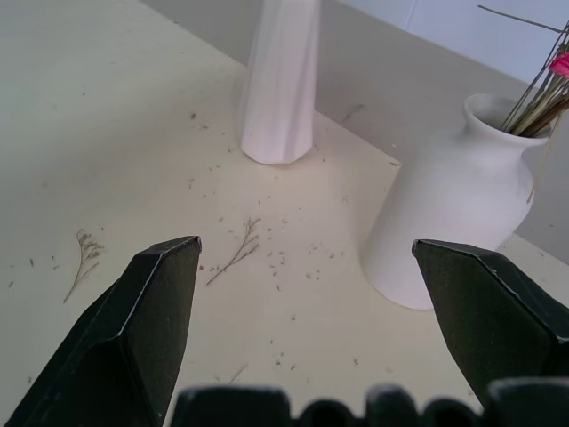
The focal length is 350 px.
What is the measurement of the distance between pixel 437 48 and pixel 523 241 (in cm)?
45.6

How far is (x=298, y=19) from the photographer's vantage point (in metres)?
0.255

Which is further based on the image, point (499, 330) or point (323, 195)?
point (323, 195)

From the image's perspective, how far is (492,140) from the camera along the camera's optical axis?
17.1 cm

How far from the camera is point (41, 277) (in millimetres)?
227

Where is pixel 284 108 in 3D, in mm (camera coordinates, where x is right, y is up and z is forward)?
(2, 87, 296)

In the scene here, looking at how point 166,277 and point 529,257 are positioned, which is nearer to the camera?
point 166,277

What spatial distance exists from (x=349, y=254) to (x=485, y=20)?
1.768 ft

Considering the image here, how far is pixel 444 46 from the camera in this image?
63.4cm

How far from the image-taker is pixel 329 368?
213mm

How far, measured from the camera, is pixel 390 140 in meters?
0.396

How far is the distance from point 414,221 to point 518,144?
0.066 m

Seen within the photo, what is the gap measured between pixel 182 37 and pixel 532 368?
56.5cm

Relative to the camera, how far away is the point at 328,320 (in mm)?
235

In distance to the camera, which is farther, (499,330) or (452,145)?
(452,145)

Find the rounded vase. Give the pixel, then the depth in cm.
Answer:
(444, 214), 19.3 cm

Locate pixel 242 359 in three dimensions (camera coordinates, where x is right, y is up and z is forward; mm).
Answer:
(-23, -88, 209)

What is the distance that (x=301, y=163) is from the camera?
0.347 metres
